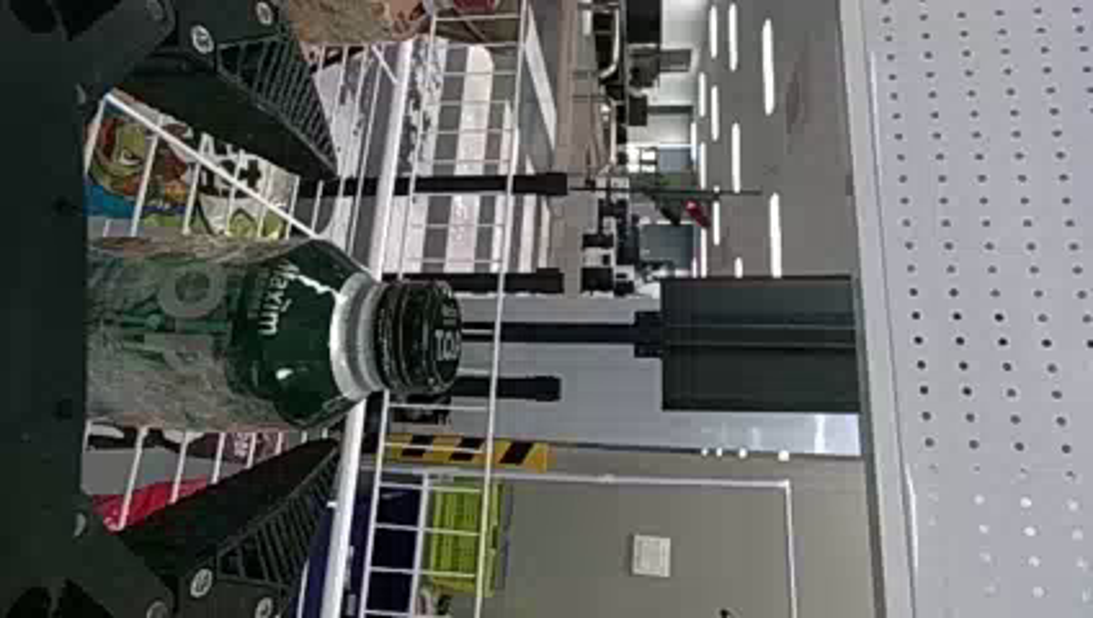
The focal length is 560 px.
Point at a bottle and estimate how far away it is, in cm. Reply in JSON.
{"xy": [248, 333], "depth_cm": 15.9}
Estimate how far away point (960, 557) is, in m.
0.323
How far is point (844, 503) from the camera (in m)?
1.845
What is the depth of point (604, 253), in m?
9.161
